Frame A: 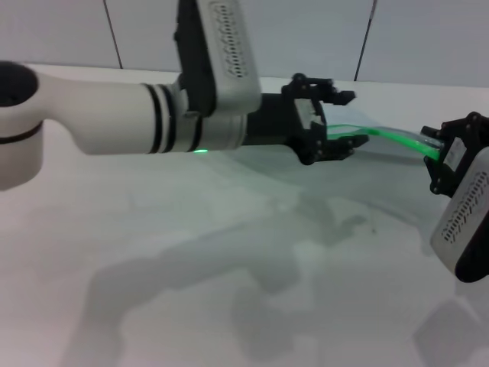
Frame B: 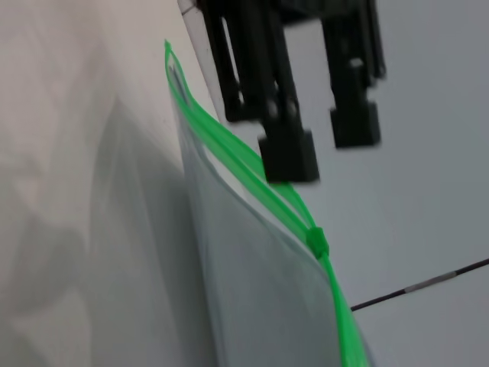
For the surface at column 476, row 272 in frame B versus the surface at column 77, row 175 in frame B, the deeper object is the surface at column 476, row 272 in frame B.
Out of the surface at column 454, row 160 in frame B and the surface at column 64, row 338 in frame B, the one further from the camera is the surface at column 454, row 160 in frame B.
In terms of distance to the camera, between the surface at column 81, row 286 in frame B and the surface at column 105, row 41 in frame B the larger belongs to the surface at column 105, row 41 in frame B.
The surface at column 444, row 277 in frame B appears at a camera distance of 408 millimetres.
